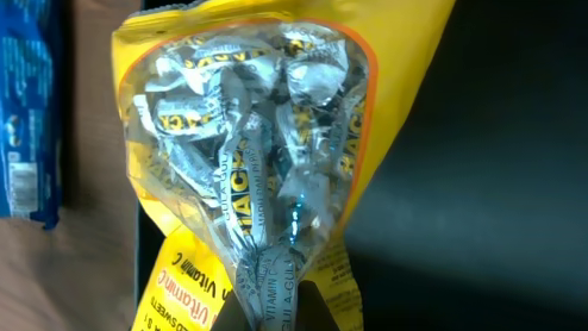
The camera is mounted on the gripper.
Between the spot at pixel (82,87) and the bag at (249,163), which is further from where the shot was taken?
The spot at pixel (82,87).
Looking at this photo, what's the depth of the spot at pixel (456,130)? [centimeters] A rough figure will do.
18 centimeters.
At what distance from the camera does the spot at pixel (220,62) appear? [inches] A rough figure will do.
4 inches.
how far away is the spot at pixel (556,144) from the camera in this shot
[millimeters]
169 millimeters.
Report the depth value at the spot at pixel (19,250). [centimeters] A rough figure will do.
32 centimeters.
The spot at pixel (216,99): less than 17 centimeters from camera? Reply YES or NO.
YES.
